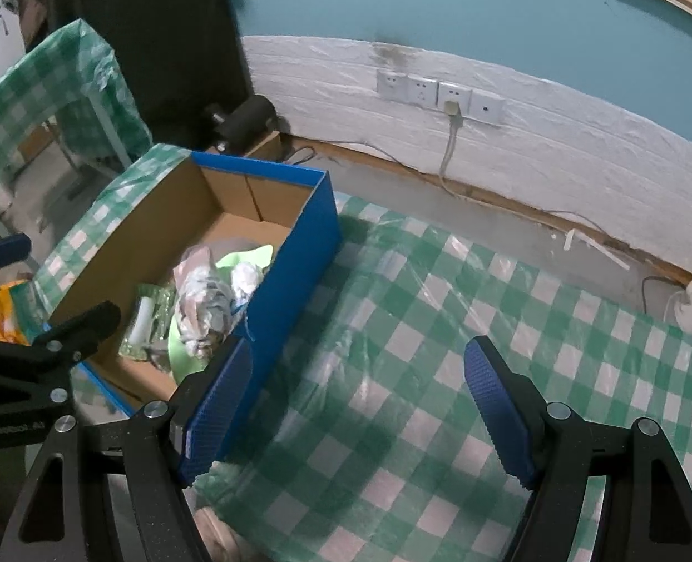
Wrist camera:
Question: Which object lies further away from the lens, the surface at <501, 22> or the surface at <154, 122>?
Answer: The surface at <154, 122> is more distant.

Question: What's the length of the vector from the surface at <154, 122> to the surface at <629, 278>?
Answer: That's roughly 143 centimetres.

Question: For the surface at <629, 278> and the surface at <330, 496>, whose distance to the camera is larger?
Answer: The surface at <629, 278>, it's more distant.

Question: Report the depth value at the surface at <557, 227>.
Answer: The camera is 85 centimetres from the surface at <557, 227>.

Question: closer one? the surface at <235, 370> / the surface at <124, 180>
Answer: The surface at <235, 370> sits closer.

Question: Give an estimate of the distance between the surface at <235, 370> and the surface at <330, 496>.
Answer: Roughly 24 centimetres.

